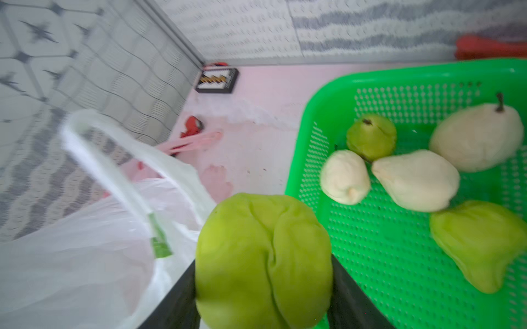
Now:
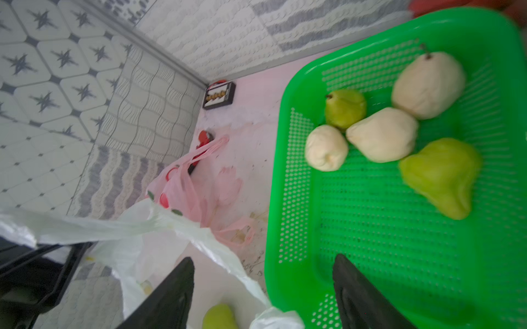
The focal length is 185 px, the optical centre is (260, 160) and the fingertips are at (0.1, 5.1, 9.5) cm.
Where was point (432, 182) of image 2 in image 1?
[476, 252]
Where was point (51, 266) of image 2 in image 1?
out of view
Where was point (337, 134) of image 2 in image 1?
[362, 165]
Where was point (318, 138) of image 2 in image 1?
[343, 166]
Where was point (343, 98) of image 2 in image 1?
[380, 128]
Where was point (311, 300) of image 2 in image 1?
out of view
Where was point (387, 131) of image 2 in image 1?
[430, 180]
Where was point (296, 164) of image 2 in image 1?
[308, 188]
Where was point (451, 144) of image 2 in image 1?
[505, 215]
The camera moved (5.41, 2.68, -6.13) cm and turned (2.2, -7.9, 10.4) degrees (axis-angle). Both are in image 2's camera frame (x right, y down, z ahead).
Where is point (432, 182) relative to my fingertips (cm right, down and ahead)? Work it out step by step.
In image 1: (476, 252)
Lens distortion: small
With the camera's turn undone = (476, 252) rotated by (-2.2, 7.9, -10.4) degrees = (572, 229)
Shift in x = 572 - 432 = 140 px
Pixels from centre = 572 - 260 = 312 px
Depth = (focal length × move right - pixels from centre × move ahead) / shift = (185 × 5.41 - 312 × (-6.13)) / 140 = (1000.85 - (-1912.56)) / 140 = 2913.41 / 140 = 20.8 cm
Right of the camera ≈ 19.4 cm
Down from the camera ≈ 2.3 cm
From the fingertips = (right, down, depth) - fingertips = (19.4, 2.3, 20.8) - (0.1, 5.1, 9.5) = (19.3, -2.8, 11.3) cm
Is that point where the fingertips would close? no
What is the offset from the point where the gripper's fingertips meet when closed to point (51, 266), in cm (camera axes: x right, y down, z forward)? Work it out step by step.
In image 1: out of view, so can't triangulate
Depth ≈ 16.4 cm
Right of the camera ≈ -18.7 cm
Down from the camera ≈ 8.8 cm
From the fingertips = (right, down, depth) - fingertips = (-18.7, 8.8, 16.4) - (0.1, 5.1, 9.5) = (-18.8, 3.7, 6.9) cm
Is that point where the fingertips would close? no
